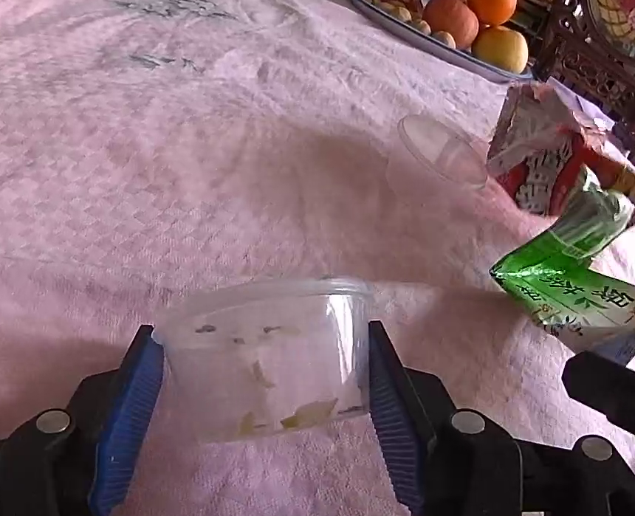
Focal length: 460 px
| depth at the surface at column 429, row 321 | 17.8 cm |
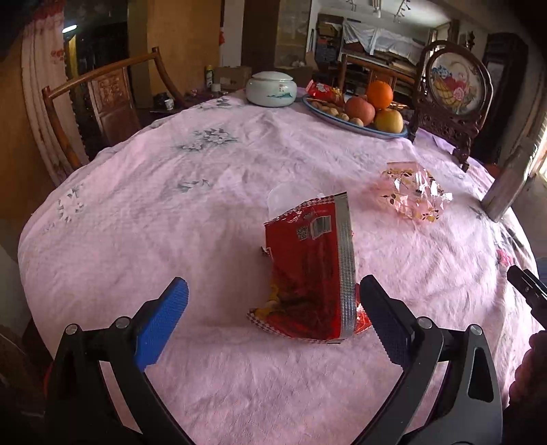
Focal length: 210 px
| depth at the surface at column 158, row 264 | 17.0 cm |
